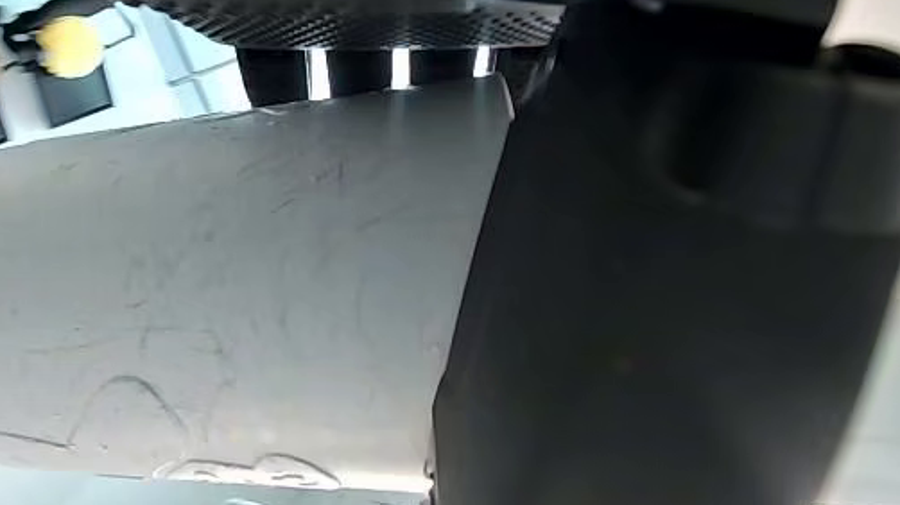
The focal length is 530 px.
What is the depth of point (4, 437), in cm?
8.6
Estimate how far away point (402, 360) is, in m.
0.066
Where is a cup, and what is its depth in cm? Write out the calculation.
Position in the image: (189, 299)
Opposite edges: (193, 477), (202, 117)
Size in pixels = √((202 − 193)² + (477 − 117)²) = 360 px
Actual size ≈ 5.4 cm
Distance = focal length × actual size ÷ size in pixels = 530 × 5.4 ÷ 360 = 8.0 cm
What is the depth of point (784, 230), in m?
0.045
